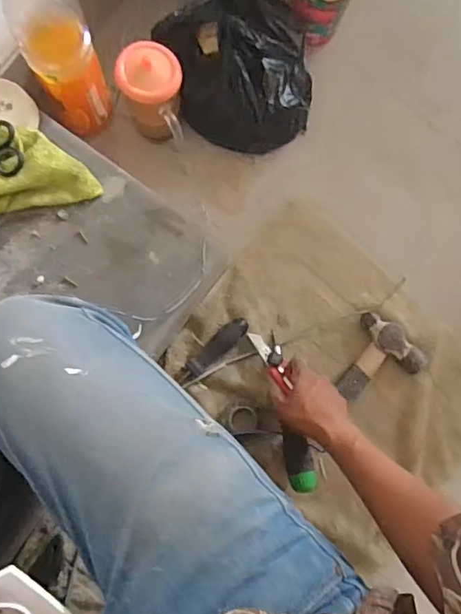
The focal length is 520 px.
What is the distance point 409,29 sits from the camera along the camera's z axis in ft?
2.69

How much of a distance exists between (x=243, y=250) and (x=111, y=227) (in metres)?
0.19

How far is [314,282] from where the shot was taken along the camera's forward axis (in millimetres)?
756

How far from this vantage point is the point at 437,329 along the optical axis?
0.74 metres

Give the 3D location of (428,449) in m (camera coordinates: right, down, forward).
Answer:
(0.283, 0.203, 0.713)

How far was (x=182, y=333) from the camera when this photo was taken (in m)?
0.73

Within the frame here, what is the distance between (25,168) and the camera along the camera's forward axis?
2.148 ft

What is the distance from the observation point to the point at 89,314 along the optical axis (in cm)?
51.7

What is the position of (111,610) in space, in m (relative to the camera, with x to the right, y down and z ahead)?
(-0.098, 0.249, 0.405)

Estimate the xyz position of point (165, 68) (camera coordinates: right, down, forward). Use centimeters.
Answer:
(-7.8, -28.8, 68.2)

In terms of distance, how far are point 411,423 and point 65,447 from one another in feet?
1.60

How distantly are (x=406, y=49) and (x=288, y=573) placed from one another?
75.0 centimetres

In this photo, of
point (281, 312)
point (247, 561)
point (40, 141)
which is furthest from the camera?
point (281, 312)

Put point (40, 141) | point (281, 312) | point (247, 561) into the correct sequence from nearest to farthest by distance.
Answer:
1. point (247, 561)
2. point (40, 141)
3. point (281, 312)

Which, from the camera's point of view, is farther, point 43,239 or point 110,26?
point 110,26

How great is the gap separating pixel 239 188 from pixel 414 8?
386 mm

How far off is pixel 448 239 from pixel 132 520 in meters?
0.62

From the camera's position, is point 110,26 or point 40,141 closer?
point 40,141

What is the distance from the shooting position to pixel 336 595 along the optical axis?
40.5cm

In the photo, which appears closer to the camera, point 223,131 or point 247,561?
point 247,561

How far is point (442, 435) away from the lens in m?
0.72

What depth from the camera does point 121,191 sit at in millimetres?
685

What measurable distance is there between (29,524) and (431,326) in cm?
60.4
